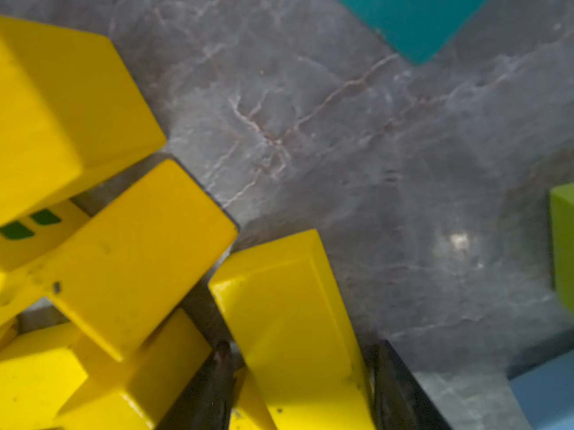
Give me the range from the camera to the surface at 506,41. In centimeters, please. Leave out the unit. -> 6.2
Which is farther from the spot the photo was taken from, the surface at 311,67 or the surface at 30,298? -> surface at 30,298
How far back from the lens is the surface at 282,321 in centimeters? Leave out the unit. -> 8.2
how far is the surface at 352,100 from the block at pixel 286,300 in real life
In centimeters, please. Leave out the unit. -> 5.0
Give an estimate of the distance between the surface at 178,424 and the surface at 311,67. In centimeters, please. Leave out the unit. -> 8.2
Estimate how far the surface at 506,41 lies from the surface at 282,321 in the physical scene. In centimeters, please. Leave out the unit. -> 8.2
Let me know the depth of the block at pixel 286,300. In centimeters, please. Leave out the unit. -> 7.9
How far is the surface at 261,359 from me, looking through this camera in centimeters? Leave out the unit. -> 8.8
